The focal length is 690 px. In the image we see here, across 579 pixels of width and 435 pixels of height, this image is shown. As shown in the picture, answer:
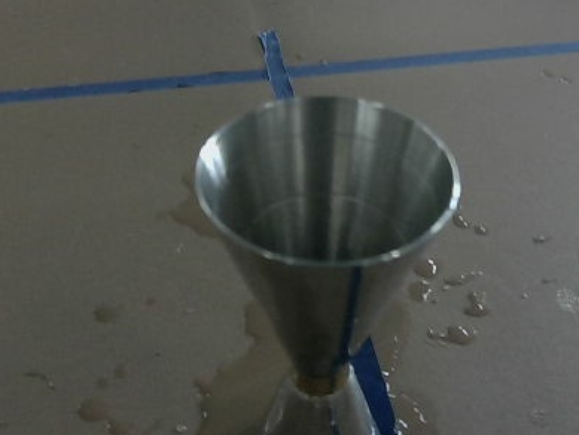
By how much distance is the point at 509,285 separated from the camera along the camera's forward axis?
9.97 inches

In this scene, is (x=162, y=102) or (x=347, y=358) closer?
(x=347, y=358)

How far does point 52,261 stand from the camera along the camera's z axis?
0.868ft

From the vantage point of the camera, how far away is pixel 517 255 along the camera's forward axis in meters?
0.263

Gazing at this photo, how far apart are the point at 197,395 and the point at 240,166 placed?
0.107m

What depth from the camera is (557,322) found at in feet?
0.790

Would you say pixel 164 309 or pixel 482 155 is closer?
pixel 164 309

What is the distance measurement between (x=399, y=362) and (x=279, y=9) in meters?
0.238

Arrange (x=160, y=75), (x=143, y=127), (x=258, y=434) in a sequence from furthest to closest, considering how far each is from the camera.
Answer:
(x=160, y=75) → (x=143, y=127) → (x=258, y=434)

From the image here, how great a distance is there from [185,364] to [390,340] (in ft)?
0.227

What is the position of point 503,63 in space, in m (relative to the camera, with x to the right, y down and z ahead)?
(0.114, -0.082, 0.358)

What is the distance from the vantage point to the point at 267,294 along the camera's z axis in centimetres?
12.9

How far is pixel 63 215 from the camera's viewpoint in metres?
0.281

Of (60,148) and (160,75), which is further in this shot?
(160,75)

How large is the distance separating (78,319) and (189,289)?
3.8cm

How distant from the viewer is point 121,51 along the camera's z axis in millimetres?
364

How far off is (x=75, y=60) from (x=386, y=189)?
10.18 inches

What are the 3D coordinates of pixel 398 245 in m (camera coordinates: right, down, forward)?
(0.023, 0.006, 0.147)

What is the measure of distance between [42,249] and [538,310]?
7.27 inches

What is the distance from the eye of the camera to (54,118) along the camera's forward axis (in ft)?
1.066

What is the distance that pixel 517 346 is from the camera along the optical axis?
0.234 meters

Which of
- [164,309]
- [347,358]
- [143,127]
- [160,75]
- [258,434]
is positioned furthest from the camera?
[160,75]

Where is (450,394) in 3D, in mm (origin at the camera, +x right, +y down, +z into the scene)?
(52, 57, 222)
